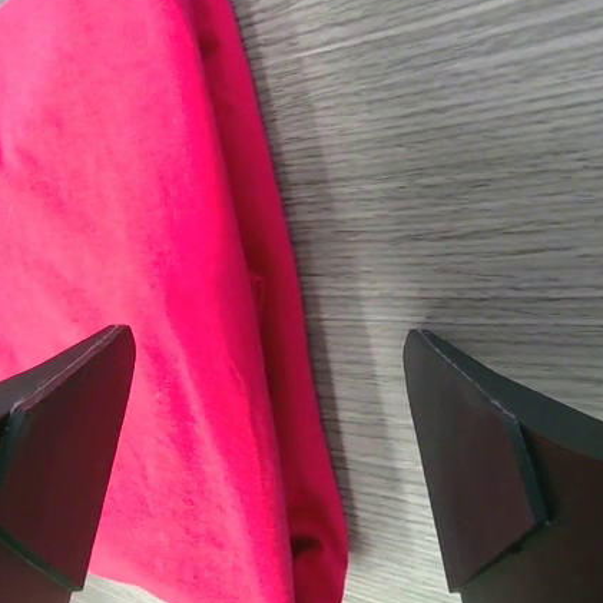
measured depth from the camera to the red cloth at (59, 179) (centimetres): 17.6
